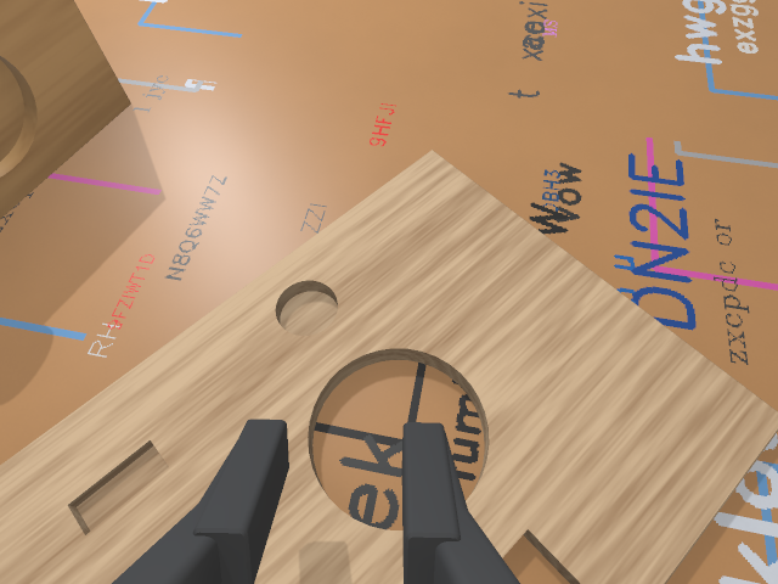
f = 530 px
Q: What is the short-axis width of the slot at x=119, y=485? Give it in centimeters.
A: ~1.0 cm
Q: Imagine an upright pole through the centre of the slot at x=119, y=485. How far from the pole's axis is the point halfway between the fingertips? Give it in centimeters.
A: ~6.4 cm
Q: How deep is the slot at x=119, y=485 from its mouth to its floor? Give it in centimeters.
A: ~0.4 cm
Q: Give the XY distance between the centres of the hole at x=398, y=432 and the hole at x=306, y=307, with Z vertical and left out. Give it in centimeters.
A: ~4.9 cm
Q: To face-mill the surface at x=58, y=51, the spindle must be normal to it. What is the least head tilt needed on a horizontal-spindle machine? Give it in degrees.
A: ~0°
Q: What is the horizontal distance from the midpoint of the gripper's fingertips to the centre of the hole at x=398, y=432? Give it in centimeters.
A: ~1.6 cm
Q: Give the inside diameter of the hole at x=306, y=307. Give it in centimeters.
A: ~2.0 cm
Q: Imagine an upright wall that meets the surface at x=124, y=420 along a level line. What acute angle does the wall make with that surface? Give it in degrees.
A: ~90°
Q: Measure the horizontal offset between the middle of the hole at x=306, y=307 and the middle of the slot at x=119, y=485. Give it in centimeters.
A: ~7.1 cm
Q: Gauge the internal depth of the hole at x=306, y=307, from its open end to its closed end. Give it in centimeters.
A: ~0.7 cm
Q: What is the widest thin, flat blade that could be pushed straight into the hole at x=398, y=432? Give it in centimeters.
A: ~5.1 cm
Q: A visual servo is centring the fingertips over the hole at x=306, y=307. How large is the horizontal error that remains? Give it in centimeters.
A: ~5.3 cm
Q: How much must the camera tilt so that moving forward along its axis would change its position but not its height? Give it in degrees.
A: ~61°
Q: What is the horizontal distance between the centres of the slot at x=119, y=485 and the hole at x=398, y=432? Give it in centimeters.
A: ~7.7 cm
